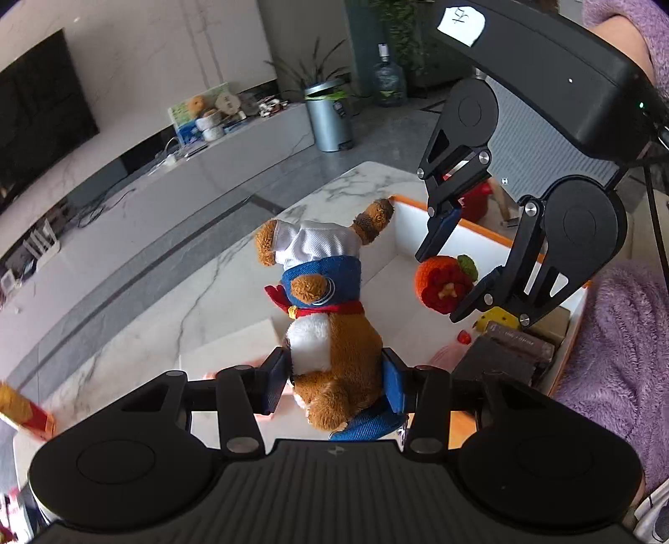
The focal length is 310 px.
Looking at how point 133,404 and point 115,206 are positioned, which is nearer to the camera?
point 133,404

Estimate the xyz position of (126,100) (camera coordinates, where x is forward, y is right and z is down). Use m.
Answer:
(1.191, -1.123, -0.967)

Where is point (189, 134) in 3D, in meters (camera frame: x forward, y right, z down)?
(1.544, -0.851, -0.853)

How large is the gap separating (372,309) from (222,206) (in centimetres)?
139.7

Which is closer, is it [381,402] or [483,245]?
[381,402]

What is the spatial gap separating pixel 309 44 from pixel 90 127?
1.52m

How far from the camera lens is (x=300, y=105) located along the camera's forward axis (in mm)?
1722

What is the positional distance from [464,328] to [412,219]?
16.1 centimetres

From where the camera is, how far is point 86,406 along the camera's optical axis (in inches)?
15.26

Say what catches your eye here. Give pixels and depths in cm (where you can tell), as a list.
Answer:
- marble coffee table (209, 268): 57.1 cm
- wall television (40, 113)

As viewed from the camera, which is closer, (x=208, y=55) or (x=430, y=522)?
(x=430, y=522)

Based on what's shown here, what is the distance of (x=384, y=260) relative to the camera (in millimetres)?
473

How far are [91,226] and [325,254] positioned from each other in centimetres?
162.4

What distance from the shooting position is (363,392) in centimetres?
12.2

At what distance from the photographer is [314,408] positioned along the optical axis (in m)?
0.12

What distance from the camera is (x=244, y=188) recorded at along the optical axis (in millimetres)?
1671

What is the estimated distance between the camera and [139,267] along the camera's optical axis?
1.36 m

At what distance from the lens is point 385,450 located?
60 millimetres
